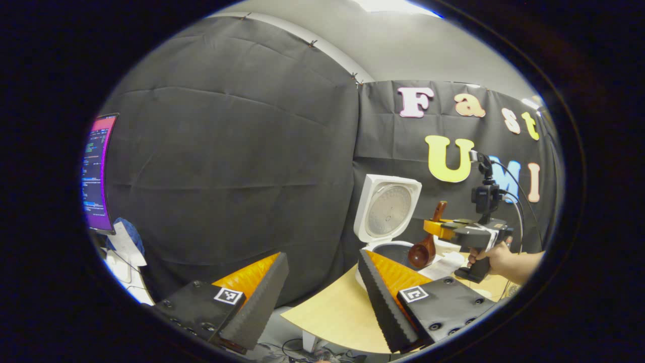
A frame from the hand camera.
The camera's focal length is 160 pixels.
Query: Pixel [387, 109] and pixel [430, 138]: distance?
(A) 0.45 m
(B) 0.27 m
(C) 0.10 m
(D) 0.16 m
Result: A
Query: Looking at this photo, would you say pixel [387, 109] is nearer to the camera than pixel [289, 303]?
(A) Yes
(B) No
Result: B
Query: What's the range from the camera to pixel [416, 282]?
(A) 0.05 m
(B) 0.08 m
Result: B
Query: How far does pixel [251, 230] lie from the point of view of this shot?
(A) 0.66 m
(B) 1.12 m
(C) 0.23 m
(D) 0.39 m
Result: A
